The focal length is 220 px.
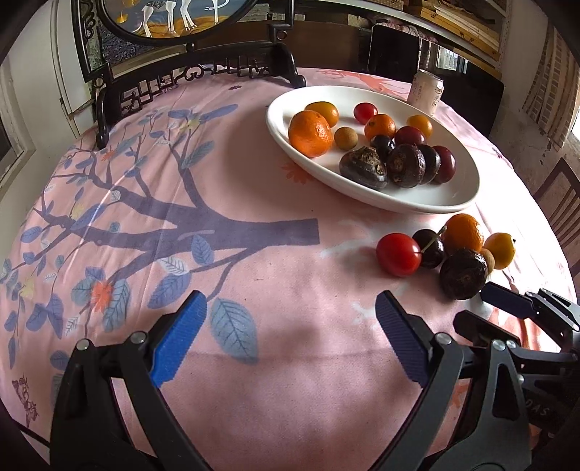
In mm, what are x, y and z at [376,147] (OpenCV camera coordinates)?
(85, -82, 199)

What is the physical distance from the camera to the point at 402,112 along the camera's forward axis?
27.7 centimetres

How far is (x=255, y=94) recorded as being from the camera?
32.1 centimetres

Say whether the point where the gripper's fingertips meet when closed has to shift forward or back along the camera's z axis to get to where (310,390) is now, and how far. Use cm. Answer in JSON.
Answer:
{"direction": "back", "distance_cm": 3.0}

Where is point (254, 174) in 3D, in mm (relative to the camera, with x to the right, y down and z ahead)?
(-32, -50, 196)

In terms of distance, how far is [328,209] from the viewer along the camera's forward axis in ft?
0.579

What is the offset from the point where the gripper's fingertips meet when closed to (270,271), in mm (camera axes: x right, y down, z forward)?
(-12, -8, 13)

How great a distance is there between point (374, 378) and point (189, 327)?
0.107 m

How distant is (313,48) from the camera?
792mm

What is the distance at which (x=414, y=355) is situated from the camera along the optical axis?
67mm

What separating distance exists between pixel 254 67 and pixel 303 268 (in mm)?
413

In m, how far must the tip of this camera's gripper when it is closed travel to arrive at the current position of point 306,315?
0.020

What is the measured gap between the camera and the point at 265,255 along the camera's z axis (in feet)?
0.493

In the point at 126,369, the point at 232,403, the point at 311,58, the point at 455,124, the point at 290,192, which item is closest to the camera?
the point at 126,369

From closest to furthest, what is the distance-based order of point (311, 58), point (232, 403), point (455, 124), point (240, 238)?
1. point (232, 403)
2. point (240, 238)
3. point (455, 124)
4. point (311, 58)

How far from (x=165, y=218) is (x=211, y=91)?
1.035 feet

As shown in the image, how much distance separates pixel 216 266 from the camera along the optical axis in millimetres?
144

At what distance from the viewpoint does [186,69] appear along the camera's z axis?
0.294 m

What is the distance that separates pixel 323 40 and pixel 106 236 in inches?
44.41

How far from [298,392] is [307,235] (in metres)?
0.106

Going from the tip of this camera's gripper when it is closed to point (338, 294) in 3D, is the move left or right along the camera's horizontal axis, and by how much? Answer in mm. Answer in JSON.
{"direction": "right", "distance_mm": 31}

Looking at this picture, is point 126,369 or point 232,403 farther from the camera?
point 232,403

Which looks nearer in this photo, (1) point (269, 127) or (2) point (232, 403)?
(2) point (232, 403)

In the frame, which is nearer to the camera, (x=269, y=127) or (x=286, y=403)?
(x=286, y=403)

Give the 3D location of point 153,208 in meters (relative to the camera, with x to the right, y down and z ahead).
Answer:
(-0.122, -0.020, 0.172)

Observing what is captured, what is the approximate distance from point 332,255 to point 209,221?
9.6 cm

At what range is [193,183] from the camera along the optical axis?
0.621ft
